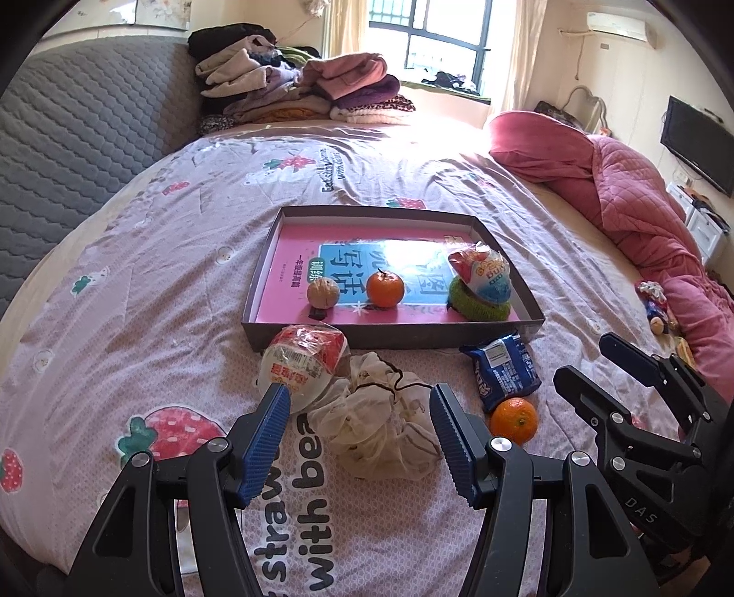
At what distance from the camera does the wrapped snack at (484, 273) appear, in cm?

26.5 centimeters

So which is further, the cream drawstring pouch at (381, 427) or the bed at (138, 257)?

The bed

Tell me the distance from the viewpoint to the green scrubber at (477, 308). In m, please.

0.274 meters

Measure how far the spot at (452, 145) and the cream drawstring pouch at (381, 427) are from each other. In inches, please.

36.4 inches

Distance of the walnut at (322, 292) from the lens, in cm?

26.7 centimeters

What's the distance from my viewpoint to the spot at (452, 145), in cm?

78.2 centimeters

